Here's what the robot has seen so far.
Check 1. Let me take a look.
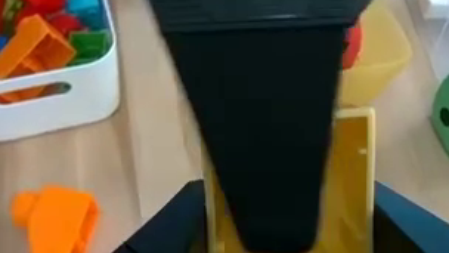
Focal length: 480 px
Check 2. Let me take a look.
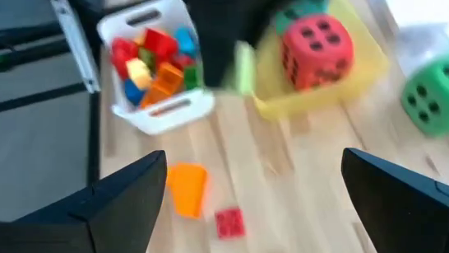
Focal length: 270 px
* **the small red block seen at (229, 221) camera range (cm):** 33.0
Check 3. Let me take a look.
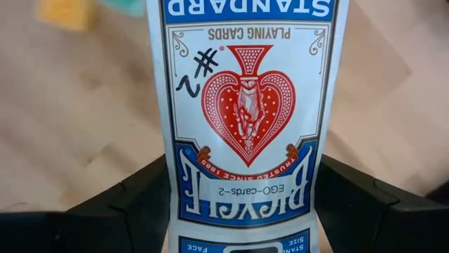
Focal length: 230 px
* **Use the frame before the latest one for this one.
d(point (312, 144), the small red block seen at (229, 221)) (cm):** 15.4
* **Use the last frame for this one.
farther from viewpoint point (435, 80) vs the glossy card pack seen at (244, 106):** point (435, 80)
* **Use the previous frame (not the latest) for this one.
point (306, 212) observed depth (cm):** 33.7
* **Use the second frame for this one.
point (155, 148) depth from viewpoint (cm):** 40.6
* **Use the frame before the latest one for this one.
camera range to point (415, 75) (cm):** 33.5
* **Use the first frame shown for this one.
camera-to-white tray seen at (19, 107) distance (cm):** 37.3
